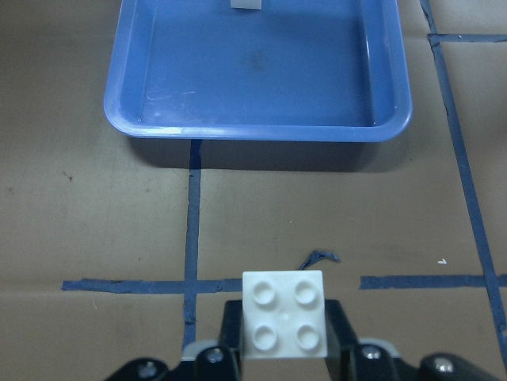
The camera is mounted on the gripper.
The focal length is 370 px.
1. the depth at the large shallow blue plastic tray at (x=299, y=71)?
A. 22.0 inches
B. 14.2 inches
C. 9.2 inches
B.
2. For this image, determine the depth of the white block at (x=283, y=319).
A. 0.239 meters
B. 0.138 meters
B.
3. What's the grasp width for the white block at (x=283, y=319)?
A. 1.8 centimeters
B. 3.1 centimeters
B.
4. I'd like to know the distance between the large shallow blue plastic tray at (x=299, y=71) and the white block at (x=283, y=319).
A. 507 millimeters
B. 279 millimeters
B.
